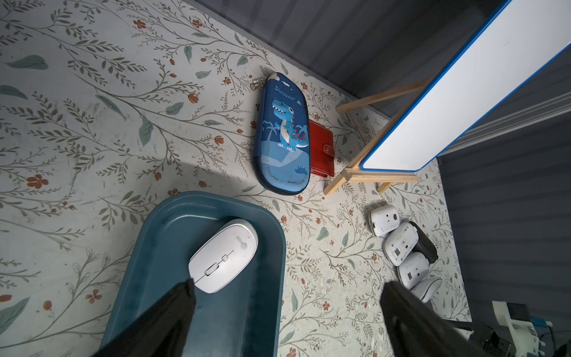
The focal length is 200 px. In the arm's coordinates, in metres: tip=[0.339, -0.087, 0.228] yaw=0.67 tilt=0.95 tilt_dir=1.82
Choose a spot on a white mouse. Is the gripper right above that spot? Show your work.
White mouse: pixel (223, 255)
Spot straight below the gripper: (210, 273)
Gap right in the picture ~ 0.012 m
Gap up in the picture ~ 0.018 m
Picture right, in the arm's axes = (cos(yaw), sin(yaw)) = (cos(0.67), sin(0.67)) = (0.784, 0.621)
Picture up, in the arm's axes = (-sin(yaw), cos(yaw)) = (-0.621, 0.784)
Move = gap right * picture right + gap up * picture up = 0.012 * (0.784, 0.621) + 0.018 * (-0.621, 0.784) = (-0.002, 0.022) m
Goal = tip + move = (0.339, -0.087) + (-0.002, 0.022) = (0.337, -0.065) m
Distance to move = sqrt((-0.002)**2 + 0.022**2) = 0.022 m
Lined up (within 0.02 m)? 0.022 >= 0.02, so no
